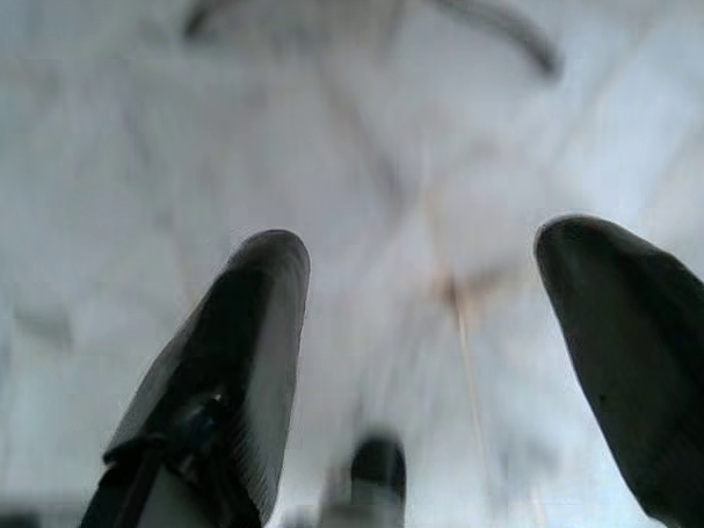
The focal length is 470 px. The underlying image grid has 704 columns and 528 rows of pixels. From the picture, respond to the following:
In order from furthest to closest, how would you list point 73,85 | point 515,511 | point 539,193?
point 73,85, point 539,193, point 515,511

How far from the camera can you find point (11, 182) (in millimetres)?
840

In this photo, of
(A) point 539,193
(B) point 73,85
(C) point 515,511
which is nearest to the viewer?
(C) point 515,511

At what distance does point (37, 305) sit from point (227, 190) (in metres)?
0.375

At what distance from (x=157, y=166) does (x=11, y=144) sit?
286 mm

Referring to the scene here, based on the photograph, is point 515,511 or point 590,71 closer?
point 515,511

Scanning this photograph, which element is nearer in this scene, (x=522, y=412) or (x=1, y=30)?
(x=522, y=412)

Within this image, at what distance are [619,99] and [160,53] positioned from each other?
81.8 cm

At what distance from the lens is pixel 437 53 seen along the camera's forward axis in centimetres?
81.0

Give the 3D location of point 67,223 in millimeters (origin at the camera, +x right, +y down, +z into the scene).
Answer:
(-497, -72, 817)

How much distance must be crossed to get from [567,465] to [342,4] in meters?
0.835

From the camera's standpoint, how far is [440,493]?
0.593 meters

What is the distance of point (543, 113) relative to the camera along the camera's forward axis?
0.756 meters

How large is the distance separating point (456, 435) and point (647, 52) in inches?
28.74

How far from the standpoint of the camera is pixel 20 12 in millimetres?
902

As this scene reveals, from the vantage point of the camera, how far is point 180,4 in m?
0.867

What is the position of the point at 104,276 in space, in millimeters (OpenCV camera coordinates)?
(-418, 21, 791)

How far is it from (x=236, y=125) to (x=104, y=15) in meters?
0.352

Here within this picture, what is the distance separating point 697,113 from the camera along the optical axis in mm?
769

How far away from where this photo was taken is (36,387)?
0.733 metres

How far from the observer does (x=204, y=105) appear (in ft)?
2.726

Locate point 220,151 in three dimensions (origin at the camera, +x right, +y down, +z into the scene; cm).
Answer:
(-22.9, -19.8, 81.4)

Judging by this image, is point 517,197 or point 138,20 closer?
point 517,197
